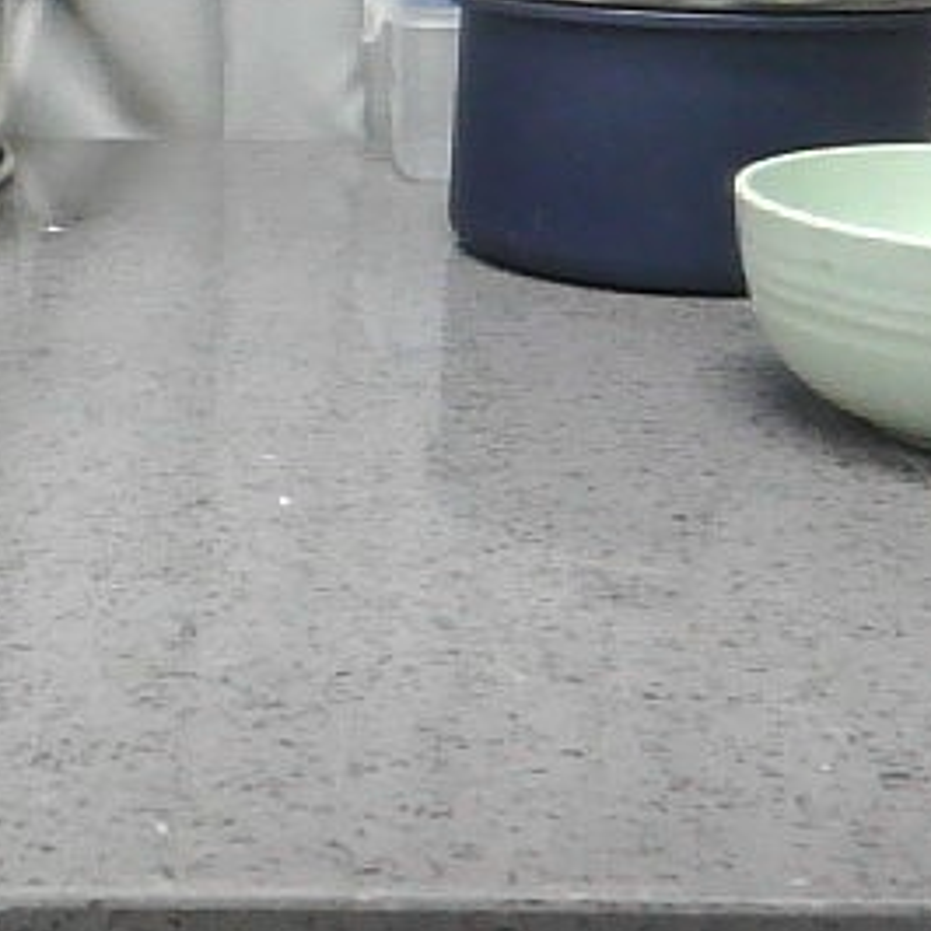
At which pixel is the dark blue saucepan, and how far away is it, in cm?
(614, 96), 52.8 cm
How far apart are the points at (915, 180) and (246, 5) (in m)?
0.41
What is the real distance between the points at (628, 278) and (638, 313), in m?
0.01
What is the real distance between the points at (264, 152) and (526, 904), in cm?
64.5
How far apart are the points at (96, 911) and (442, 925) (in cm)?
4.9
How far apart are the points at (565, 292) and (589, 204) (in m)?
0.03
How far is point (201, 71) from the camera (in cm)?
85.6
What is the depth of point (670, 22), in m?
0.52
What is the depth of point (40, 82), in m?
0.88
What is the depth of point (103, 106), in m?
0.89
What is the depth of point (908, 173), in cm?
47.2
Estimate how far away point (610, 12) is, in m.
0.52
